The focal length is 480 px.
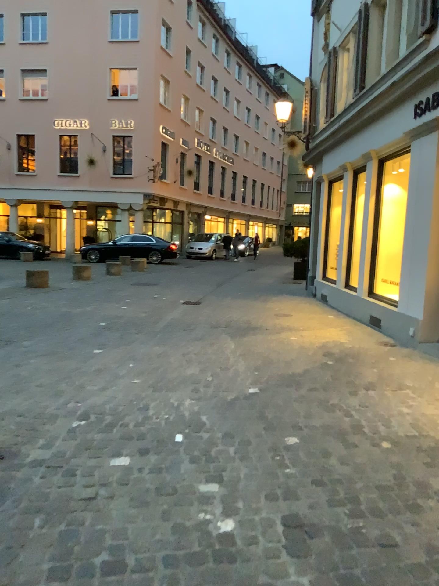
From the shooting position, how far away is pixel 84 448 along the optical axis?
2.89 meters

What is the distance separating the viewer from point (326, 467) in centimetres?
273

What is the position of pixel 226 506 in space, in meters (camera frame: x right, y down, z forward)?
(0.04, 1.05, 2.32)

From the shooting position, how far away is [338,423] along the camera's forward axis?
3.38 metres

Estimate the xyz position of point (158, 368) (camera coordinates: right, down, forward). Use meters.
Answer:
(-0.59, 0.79, 4.68)

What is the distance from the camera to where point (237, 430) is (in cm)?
324

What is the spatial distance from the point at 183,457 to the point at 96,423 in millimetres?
792

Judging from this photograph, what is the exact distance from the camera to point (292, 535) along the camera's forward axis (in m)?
2.10

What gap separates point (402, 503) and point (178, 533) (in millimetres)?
1105

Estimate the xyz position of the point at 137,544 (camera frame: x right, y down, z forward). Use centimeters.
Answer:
(-34, 107, 201)

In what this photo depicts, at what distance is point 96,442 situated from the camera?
2998mm

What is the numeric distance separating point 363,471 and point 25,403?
8.11 ft

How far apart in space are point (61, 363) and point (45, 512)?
2609 millimetres

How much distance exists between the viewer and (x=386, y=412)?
11.9ft

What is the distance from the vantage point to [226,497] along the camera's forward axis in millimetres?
2400

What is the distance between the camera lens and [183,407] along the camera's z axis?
3664 millimetres
